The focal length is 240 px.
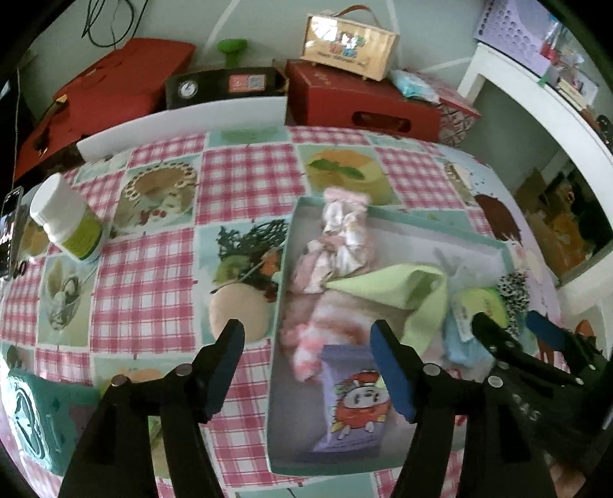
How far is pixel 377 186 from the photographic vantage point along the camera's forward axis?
27.5 cm

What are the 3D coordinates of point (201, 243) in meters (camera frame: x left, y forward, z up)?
(0.099, 0.210, 0.019)

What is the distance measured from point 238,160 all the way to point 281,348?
0.23 m

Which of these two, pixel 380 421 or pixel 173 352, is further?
pixel 173 352

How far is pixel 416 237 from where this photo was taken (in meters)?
0.24

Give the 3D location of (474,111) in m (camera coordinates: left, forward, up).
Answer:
(-0.473, 0.427, 0.428)

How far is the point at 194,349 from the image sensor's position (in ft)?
0.54

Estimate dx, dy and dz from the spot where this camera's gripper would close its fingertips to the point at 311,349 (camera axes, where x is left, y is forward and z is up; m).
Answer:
(-0.004, 0.013, -0.020)

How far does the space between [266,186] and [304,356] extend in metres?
0.18

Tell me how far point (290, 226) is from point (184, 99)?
287mm

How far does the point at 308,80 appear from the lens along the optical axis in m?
0.34

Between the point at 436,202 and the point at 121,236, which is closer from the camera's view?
the point at 121,236

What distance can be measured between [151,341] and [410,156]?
412 millimetres

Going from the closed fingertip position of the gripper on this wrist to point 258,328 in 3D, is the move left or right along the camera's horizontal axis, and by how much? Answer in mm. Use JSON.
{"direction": "left", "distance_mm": 35}

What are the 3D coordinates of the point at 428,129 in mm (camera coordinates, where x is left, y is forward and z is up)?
(-282, 424, 308)

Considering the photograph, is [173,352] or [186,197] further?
[186,197]

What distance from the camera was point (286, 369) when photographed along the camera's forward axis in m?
0.16

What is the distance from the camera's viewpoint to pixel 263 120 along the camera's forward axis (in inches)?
12.87

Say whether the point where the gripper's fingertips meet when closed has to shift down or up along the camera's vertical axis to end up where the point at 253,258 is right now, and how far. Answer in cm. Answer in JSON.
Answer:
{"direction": "up", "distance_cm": 3.9}

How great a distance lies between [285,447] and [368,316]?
0.12 m

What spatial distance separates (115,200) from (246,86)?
0.834 feet

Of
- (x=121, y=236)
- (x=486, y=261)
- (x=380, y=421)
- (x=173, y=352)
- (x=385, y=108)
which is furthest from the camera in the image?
(x=385, y=108)

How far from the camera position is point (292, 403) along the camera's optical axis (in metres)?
0.15

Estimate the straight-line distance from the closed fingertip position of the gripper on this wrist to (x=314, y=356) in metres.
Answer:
0.03

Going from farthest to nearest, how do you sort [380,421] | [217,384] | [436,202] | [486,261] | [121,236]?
[436,202] → [486,261] → [121,236] → [380,421] → [217,384]

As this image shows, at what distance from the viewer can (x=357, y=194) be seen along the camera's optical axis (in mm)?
198

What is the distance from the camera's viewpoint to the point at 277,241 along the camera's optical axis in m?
0.22
